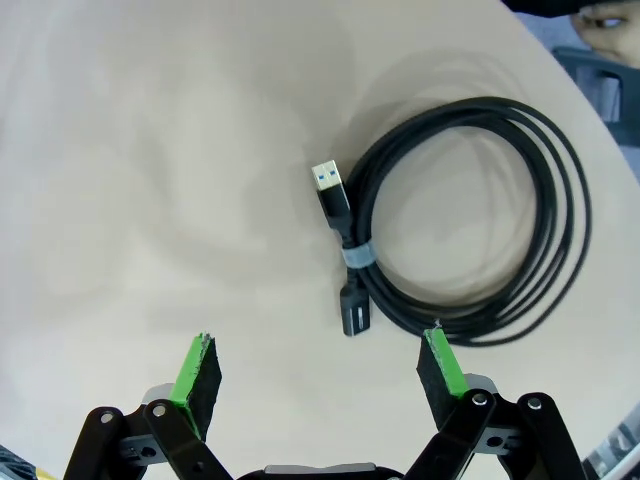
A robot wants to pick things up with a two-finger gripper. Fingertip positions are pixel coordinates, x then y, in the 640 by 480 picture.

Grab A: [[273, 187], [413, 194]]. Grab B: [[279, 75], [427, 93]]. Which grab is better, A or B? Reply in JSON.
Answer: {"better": "A", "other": "finger_hits_object"}

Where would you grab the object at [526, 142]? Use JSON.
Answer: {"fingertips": [[391, 335], [434, 286]]}

